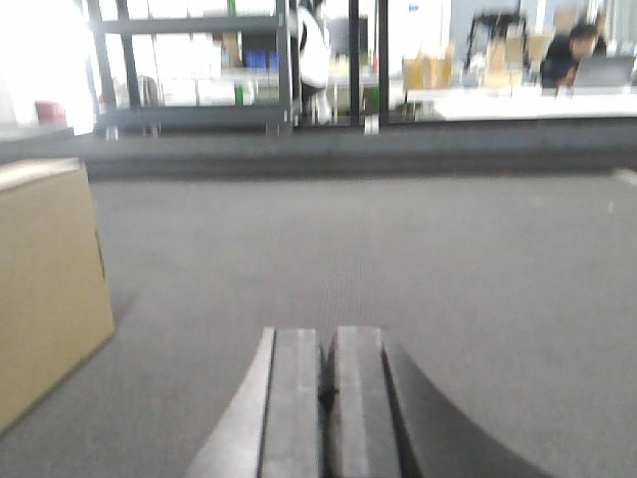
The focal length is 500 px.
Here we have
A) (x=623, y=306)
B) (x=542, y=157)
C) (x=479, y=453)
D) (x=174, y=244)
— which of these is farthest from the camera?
(x=542, y=157)

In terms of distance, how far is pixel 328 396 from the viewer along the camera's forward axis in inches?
3.51

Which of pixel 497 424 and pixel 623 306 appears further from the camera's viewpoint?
pixel 623 306

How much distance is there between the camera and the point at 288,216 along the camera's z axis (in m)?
0.76

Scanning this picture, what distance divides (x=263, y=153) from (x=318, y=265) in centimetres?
44.6

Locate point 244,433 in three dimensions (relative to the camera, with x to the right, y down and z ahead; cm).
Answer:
(-1.1, 3.0, 8.0)

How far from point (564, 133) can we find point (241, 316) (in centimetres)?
72.5

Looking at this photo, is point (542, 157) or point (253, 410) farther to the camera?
point (542, 157)

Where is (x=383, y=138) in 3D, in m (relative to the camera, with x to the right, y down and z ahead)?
(0.124, -0.190, 0.950)

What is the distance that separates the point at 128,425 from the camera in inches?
13.84

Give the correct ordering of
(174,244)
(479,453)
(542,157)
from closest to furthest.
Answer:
(479,453) < (174,244) < (542,157)

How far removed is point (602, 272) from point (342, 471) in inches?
21.72

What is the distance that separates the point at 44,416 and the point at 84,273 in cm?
11.2

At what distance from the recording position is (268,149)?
0.97 meters

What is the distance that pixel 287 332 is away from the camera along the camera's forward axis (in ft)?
0.36

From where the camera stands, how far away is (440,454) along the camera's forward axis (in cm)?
7.1

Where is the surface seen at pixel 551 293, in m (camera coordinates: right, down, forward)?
(0.229, 0.053, 0.501)

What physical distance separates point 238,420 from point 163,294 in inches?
18.98

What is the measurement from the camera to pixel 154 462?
319mm

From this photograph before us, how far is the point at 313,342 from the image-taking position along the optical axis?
0.341 feet

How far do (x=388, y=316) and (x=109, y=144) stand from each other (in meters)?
0.78

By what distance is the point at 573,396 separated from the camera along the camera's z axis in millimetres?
357
